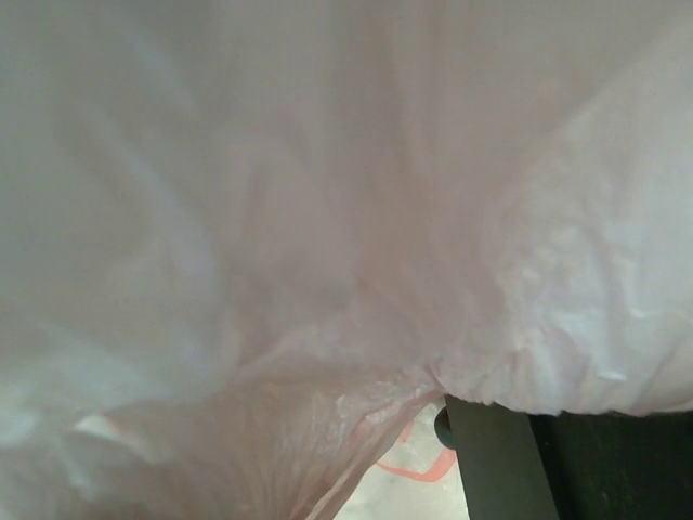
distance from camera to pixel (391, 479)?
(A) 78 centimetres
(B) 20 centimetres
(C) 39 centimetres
(B)
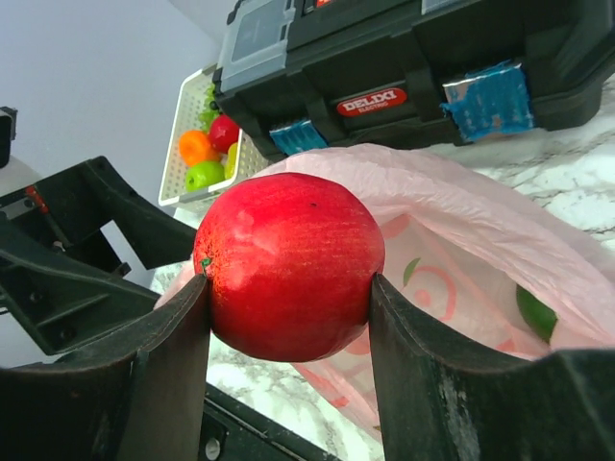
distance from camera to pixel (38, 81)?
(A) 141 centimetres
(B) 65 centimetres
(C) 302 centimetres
(B)
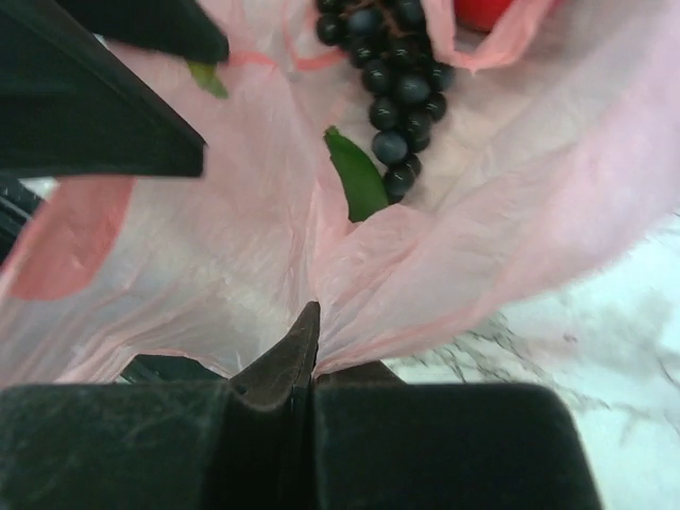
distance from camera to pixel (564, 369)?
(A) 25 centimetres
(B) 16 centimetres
(A)
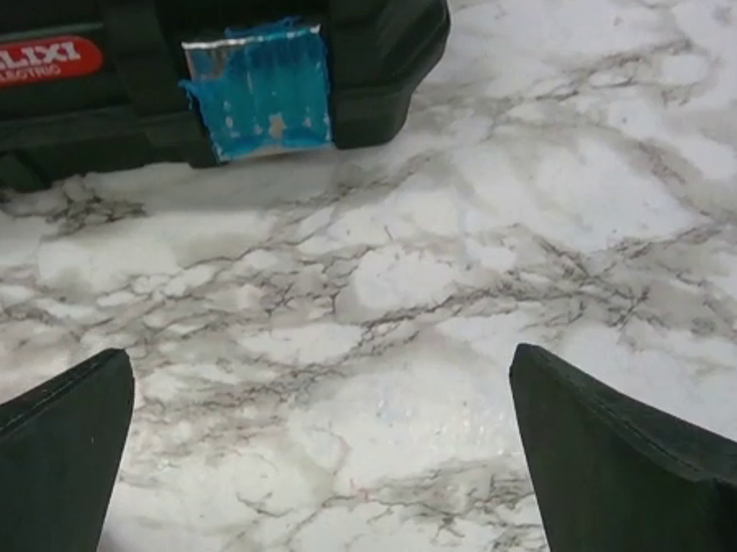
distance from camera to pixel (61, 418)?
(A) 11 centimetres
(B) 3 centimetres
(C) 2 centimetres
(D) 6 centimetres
(A)
